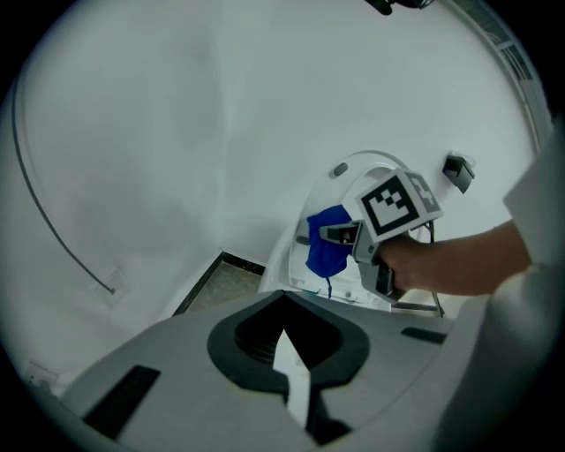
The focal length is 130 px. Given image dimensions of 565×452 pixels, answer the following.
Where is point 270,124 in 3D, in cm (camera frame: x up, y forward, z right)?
(42.9, 48.6, -5.1)

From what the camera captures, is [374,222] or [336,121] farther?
[336,121]

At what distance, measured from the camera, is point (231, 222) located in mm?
718

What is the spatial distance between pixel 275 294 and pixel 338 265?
159 millimetres

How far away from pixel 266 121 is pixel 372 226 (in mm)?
591

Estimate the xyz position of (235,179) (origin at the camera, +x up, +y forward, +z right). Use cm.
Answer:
(22.6, 61.2, -23.1)

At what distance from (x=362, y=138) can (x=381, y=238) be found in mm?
552

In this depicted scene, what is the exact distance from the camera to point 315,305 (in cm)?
8.1

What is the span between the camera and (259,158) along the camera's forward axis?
0.56 metres

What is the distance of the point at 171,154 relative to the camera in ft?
0.95

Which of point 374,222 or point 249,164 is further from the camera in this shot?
point 249,164

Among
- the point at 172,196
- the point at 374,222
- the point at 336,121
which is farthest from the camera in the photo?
the point at 336,121

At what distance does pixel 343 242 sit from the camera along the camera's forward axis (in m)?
0.20

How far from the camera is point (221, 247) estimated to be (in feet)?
2.65

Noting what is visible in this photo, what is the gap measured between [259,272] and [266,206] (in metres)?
0.45

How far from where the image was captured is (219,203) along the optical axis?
0.66m

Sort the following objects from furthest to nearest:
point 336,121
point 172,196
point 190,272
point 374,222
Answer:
point 190,272, point 336,121, point 172,196, point 374,222

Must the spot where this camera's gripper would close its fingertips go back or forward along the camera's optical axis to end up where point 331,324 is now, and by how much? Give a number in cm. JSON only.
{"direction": "back", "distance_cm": 5.2}

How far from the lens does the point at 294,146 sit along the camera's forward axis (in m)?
0.51

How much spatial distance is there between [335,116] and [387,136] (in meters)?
0.25

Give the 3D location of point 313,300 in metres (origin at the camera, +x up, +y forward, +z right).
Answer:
(-0.056, 0.090, 0.023)

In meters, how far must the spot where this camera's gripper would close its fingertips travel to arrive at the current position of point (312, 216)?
0.20

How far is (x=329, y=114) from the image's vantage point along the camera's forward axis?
434 millimetres

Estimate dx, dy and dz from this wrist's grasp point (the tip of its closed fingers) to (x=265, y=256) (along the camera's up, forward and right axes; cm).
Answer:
(-13.1, 66.8, -11.1)

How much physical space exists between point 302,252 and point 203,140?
507mm

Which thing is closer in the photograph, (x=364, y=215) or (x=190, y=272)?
(x=364, y=215)

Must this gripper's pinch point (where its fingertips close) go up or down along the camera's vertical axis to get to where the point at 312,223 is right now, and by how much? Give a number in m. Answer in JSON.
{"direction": "up", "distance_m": 0.057}
